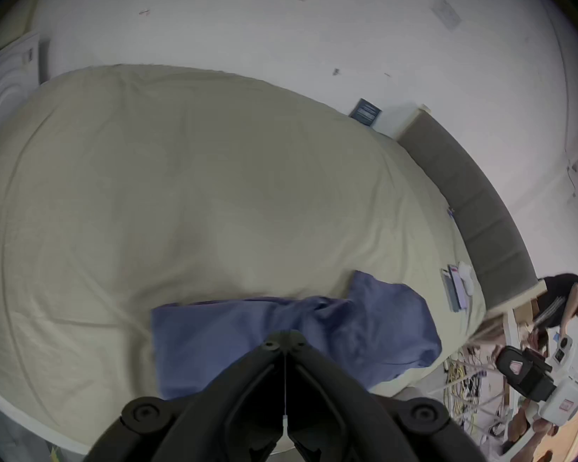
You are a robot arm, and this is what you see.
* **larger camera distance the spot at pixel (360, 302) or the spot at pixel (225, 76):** The spot at pixel (225, 76)
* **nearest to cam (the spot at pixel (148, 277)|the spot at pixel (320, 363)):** The spot at pixel (320, 363)
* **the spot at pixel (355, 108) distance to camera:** 98.4 centimeters
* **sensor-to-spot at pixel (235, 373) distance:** 6.0 centimeters
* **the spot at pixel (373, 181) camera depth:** 59.1 centimeters
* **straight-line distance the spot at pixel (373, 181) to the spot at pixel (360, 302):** 43.7 centimeters
